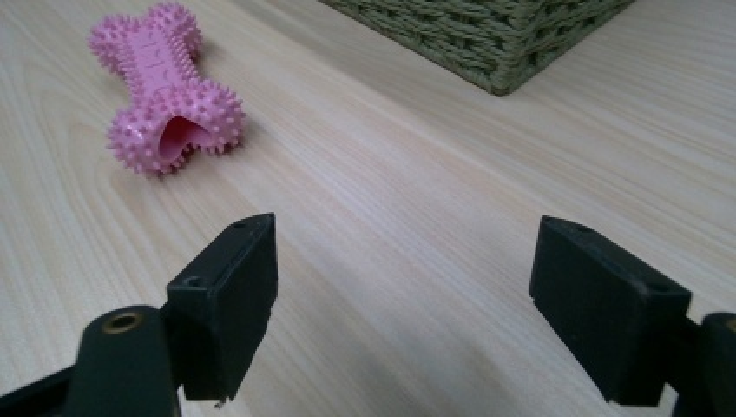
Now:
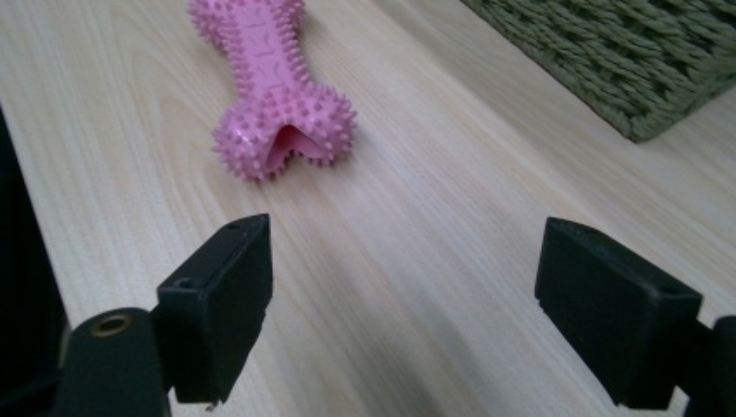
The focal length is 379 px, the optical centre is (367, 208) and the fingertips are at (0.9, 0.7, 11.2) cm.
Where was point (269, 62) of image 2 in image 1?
[159, 70]
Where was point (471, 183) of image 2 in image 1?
[357, 149]
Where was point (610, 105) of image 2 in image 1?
[471, 68]
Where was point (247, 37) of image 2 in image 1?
[139, 54]
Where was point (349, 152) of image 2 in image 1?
[242, 137]
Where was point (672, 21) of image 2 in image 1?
out of view
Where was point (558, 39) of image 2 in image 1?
[418, 23]
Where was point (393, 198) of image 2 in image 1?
[287, 172]
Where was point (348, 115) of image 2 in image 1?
[232, 101]
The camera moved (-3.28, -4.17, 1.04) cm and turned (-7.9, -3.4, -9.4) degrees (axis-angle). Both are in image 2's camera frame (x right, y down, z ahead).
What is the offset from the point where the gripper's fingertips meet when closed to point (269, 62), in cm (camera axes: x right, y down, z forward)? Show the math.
Match in image 1: (159, 70)
Lens distortion: small
Corrected for the turn = (159, 70) rotated by (7.9, 3.4, 9.4) degrees = (205, -20)
Shift in y = -20 - 62 = -82 px
Pixels from centre = -20 - 208 = -228 px
Depth = (focal length × move down - pixels from centre × move ahead) / shift = (379 × (-4.17) - (-228) × 1.04) / (-82) = (-1580.43 - (-237.12)) / (-82) = -1343.31 / (-82) = 16.4 cm
Right of the camera = (x - centre x) × depth / focal length = (269 - 367) × 16.4 / 379 = -4.2 cm
Down from the camera = (y - centre y) × depth / focal length = (62 - 208) × 16.4 / 379 = -6.3 cm
From the fingertips = (right, down, depth) - fingertips = (-4.2, -6.3, 16.4) - (0.9, 0.7, 11.2) = (-5.1, -7.0, 5.2) cm
If I closed now, would that point be between the fingertips? no
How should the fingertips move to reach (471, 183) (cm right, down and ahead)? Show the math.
Match in image 1: (357, 149)
Lens distortion: small
Corrected for the turn = (357, 149) rotated by (7.9, 3.4, 9.4) degrees = (394, 95)
Shift in y = 95 - 183 = -88 px
Pixels from centre = 95 - 208 = -113 px
Depth = (focal length × move down - pixels from centre × move ahead) / shift = (379 × (-4.17) - (-113) × 1.04) / (-88) = (-1580.43 - (-117.52)) / (-88) = -1462.91 / (-88) = 16.6 cm
Right of the camera = (x - centre x) × depth / focal length = (471 - 367) × 16.6 / 379 = 4.6 cm
Down from the camera = (y - centre y) × depth / focal length = (183 - 208) × 16.6 / 379 = -1.1 cm
From the fingertips = (right, down, depth) - fingertips = (4.6, -1.1, 16.6) - (0.9, 0.7, 11.2) = (3.7, -1.8, 5.4) cm
If I closed now, would that point be between the fingertips? no
